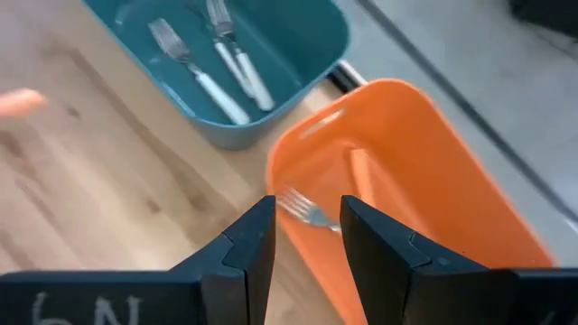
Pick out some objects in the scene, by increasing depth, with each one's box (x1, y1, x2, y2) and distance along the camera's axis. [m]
- fork with white handle: [276, 187, 341, 233], 0.349 m
- orange plastic object: [266, 79, 553, 324], 0.356 m
- fork with white handle: [149, 18, 250, 125], 0.369 m
- teal plastic bin: [84, 0, 349, 150], 0.379 m
- fork with white handle: [206, 0, 275, 111], 0.394 m

